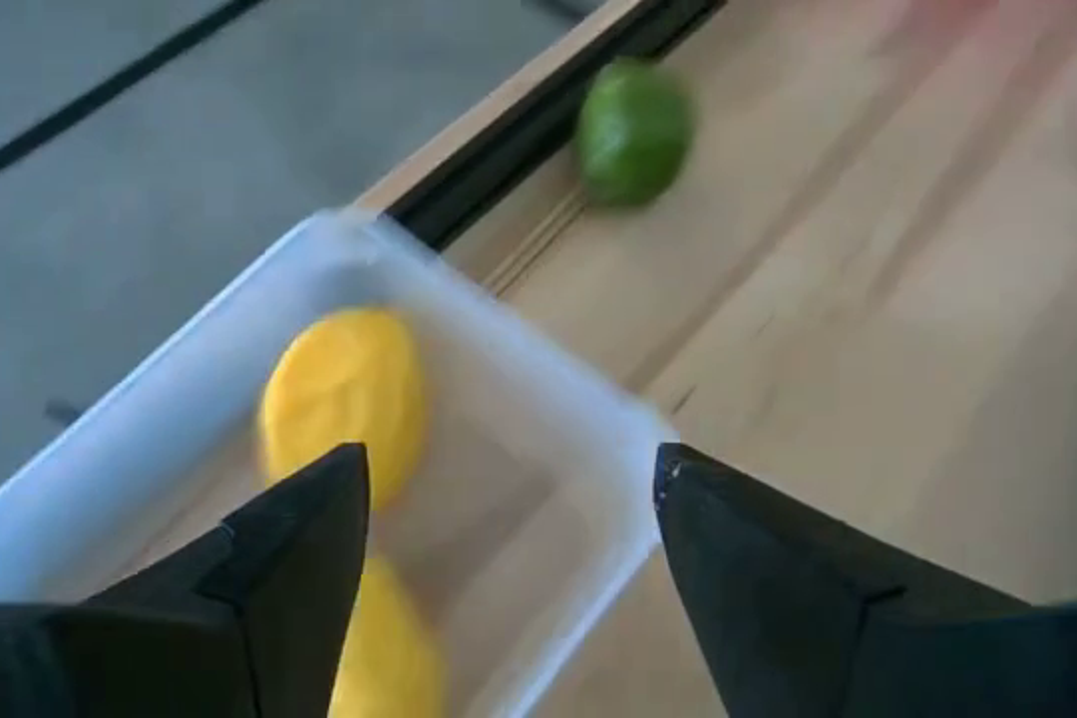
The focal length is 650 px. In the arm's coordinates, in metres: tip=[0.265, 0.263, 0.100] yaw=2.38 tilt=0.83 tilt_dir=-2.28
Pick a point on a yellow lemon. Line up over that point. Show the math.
Yellow lemon: at (344, 397)
Spot straight below the gripper: (514, 580)
Gap right in the image ≈ -0.046 m
Gap up in the image ≈ 0.041 m
Image right, in the arm's axes = (cos(yaw), sin(yaw)) = (cos(2.38), sin(2.38)) = (-0.724, 0.690)
Image up, in the arm's axes = (-sin(yaw), cos(yaw)) = (-0.690, -0.724)
Move = gap right × image right + gap up × image up = -0.046 × (-0.724, 0.690) + 0.041 × (-0.690, -0.724) = (0.005, -0.061) m
Goal = tip + move = (0.265, 0.263) + (0.005, -0.061) = (0.270, 0.202) m
Distance to move = √(0.005² + (-0.061)²) = 0.061 m
Already lined up (within 0.02 m)? 0.061 ≥ 0.02, so no
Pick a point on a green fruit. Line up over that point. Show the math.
Green fruit: at (637, 128)
Spot straight below the gripper: (514, 580)
Gap right in the image ≈ 0.050 m
Gap up in the image ≈ 0.148 m
Image right, in the arm's axes = (cos(yaw), sin(yaw)) = (cos(2.38), sin(2.38)) = (-0.724, 0.690)
Image up, in the arm's axes = (-sin(yaw), cos(yaw)) = (-0.690, -0.724)
Move = gap right × image right + gap up × image up = 0.050 × (-0.724, 0.690) + 0.148 × (-0.690, -0.724) = (-0.138, -0.073) m
Goal = tip + move = (0.265, 0.263) + (-0.138, -0.073) = (0.127, 0.190) m
Distance to move = √((-0.138)² + (-0.073)²) = 0.156 m
Already lined up (within 0.02 m)? 0.156 ≥ 0.02, so no
